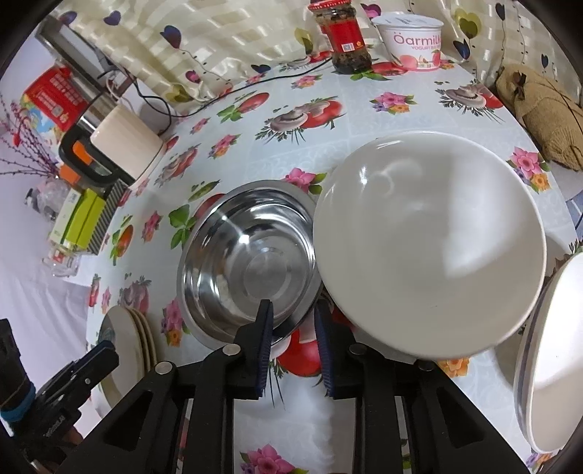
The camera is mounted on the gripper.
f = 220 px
Measured from the camera, the spot at x=164, y=198 is 31.9 cm away.
The camera sees the spot at x=385, y=369 at a depth of 6.5 cm.
Compared with the spot at x=355, y=387, the spot at x=463, y=198 is farther from the lens by 2.9 cm.
Between the spot at x=169, y=378 and the spot at x=229, y=94, the one closer to the camera is the spot at x=169, y=378.
